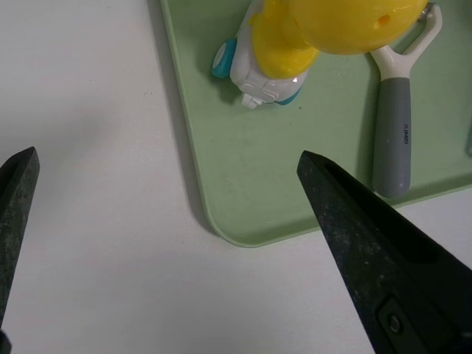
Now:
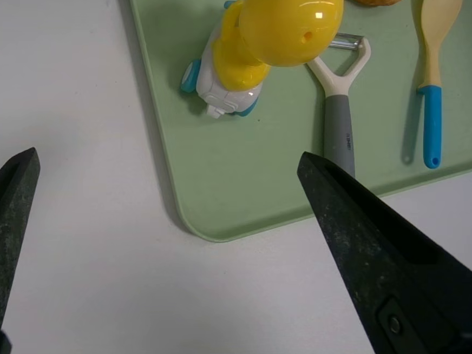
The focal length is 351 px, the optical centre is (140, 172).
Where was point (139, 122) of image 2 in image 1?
[163, 111]
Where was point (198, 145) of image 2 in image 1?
[230, 138]
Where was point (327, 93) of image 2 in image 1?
[384, 76]
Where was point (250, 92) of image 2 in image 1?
[294, 79]
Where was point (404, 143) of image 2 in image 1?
out of view
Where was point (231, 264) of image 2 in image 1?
[262, 269]
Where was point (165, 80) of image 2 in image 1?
[193, 63]
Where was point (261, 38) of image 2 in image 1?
[318, 20]
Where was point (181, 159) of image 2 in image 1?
[209, 154]
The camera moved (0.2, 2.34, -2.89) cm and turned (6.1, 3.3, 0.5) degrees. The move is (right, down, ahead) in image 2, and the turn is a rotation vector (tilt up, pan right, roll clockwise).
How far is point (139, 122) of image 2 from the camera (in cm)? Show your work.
Same point in image 1: (163, 111)
Lens distortion: small
Without the rotation = (163, 111) rotated by (-6.1, -3.3, -0.5) degrees = (142, 149)
Disparity in y = 149 - 122 = 27 px
Pixels from centre = 149 - 172 = -23 px
Depth = (focal length · move down - pixels from centre · move ahead) / disparity = (351 · 2.34 - (-23) · (-2.89)) / 27 = (821.34 - 66.47) / 27 = 754.87 / 27 = 28.0 cm
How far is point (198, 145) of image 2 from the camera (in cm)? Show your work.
Same point in image 1: (230, 138)
Lens distortion: small
Without the rotation = (230, 138) rotated by (-6.1, -3.3, -0.5) degrees = (208, 175)
Disparity in y = 175 - 145 = 30 px
Pixels from centre = 175 - 172 = 3 px
Depth = (focal length · move down - pixels from centre · move ahead) / disparity = (351 · 2.34 - 3 · (-2.89)) / 30 = (821.34 - (-8.67)) / 30 = 830.01 / 30 = 27.7 cm
